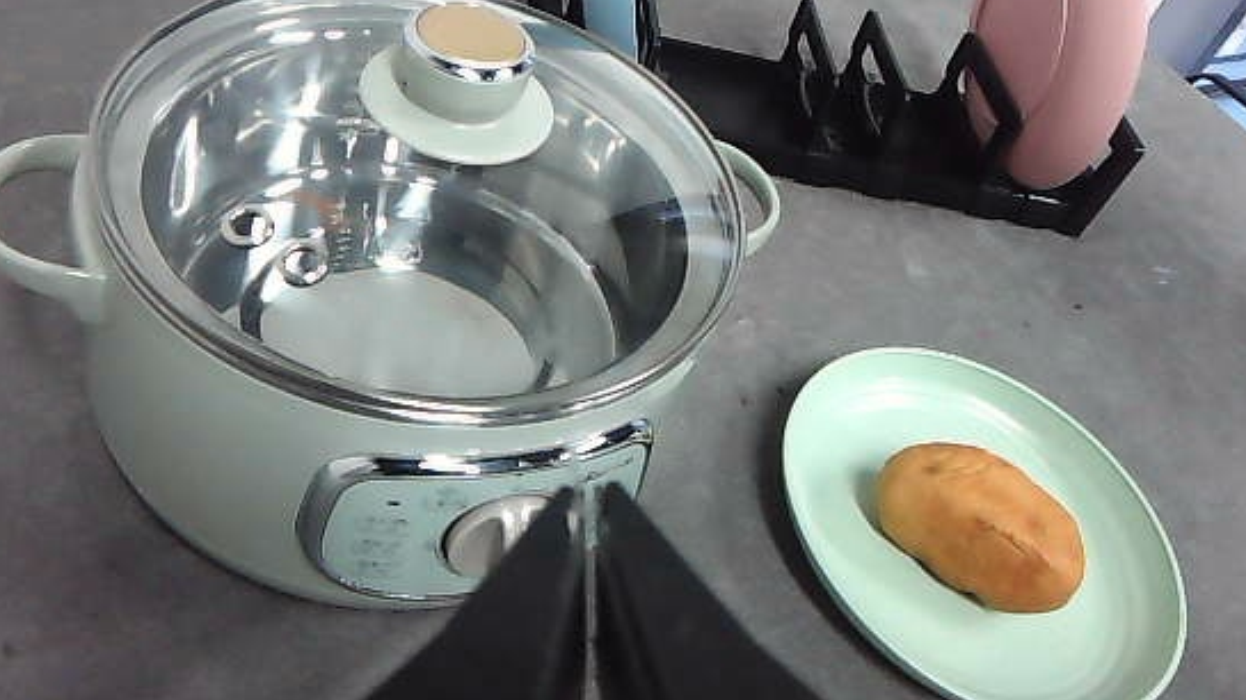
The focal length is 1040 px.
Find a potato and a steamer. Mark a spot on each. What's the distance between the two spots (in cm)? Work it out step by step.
Potato: at (979, 522), depth ≈ 46.3 cm
Steamer: at (394, 312), depth ≈ 49.8 cm
Offset across the image ≈ 28.3 cm
Depth offset = 49.8 - 46.3 = 3.5 cm
Straight-line distance = √(offset across the image² + depth offset²) = √(28.3² + 3.5²) = 28.5 cm
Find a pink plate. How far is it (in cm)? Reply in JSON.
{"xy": [1055, 26], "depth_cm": 63.6}
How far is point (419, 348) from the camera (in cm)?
48.6
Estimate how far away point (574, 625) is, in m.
0.101
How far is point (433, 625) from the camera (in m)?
0.412
